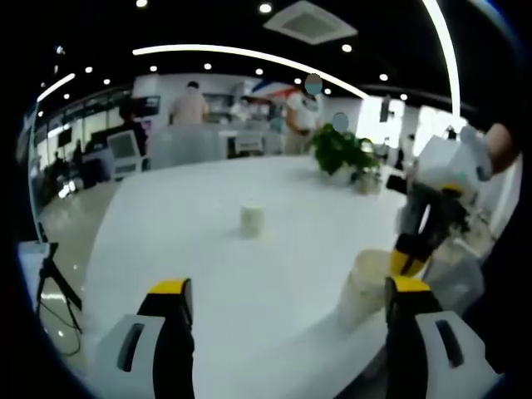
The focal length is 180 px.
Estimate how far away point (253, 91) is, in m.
4.462
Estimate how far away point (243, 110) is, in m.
3.880
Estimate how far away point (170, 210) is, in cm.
49.9
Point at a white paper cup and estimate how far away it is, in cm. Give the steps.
Pixel: (252, 214)
Endpoints: (240, 221), (263, 221)
Apparent span = 263 - 240 = 23 px
Physical span: about 5.8 cm
Distance from the camera = focal length * physical span / apparent span = 180 * 5.8 / 23 = 45.4 cm
